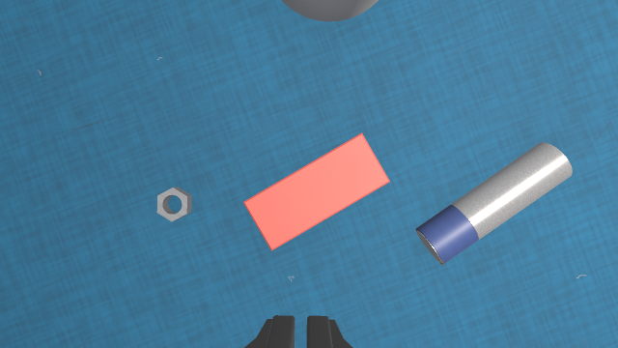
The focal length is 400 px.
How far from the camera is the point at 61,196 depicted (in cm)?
17.7

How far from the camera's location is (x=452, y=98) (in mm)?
177

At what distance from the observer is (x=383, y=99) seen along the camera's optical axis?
177 millimetres

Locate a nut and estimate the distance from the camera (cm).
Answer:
(165, 208), 17.2 cm

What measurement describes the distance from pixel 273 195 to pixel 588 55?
0.153m

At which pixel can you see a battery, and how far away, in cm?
(494,201), 15.9 cm

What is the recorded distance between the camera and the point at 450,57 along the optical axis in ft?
0.580

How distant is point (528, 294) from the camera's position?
17.8cm

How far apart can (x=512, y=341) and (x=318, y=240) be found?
99mm

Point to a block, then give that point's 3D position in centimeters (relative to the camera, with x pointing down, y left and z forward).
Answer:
(316, 191), at (0.7, -0.3, 16.3)

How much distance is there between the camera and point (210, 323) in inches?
6.98

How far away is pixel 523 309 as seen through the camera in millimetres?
178

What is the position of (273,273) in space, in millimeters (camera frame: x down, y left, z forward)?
(44, 16, 177)

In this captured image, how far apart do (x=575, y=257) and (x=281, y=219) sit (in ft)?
0.437

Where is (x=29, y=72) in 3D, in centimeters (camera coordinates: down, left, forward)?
(-4.5, 12.5, 17.6)

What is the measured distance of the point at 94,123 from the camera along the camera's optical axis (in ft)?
0.579

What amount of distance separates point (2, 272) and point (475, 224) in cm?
20.6
